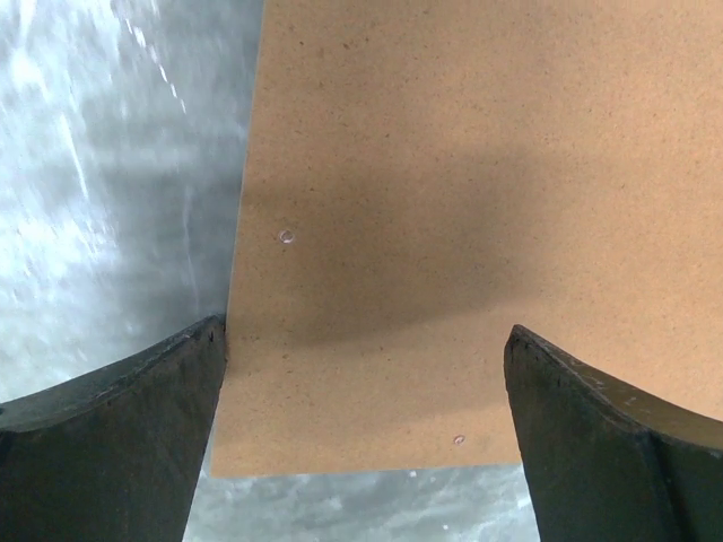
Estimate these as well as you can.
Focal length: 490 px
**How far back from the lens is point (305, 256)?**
around 15.0 cm

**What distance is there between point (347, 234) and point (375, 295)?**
around 2.4 cm

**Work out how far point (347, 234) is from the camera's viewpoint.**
around 15.0 cm

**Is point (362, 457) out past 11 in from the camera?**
no

